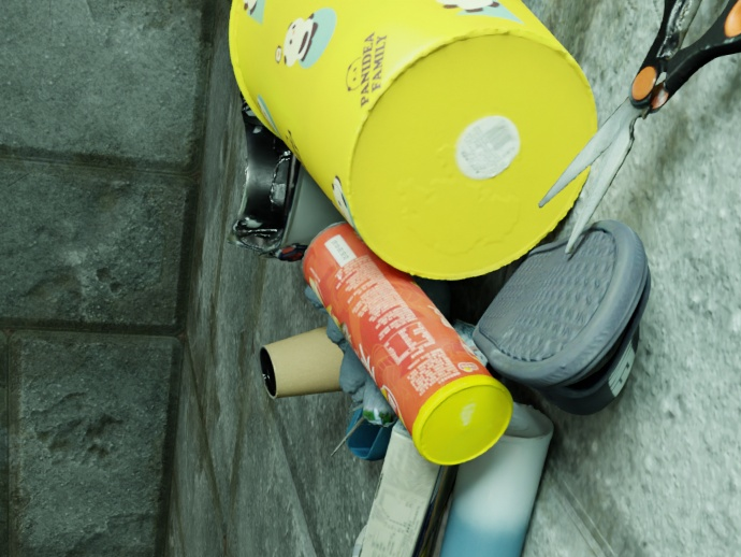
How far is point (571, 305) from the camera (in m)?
0.59
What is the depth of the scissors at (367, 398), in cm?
92.8
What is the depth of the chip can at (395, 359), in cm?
71.2
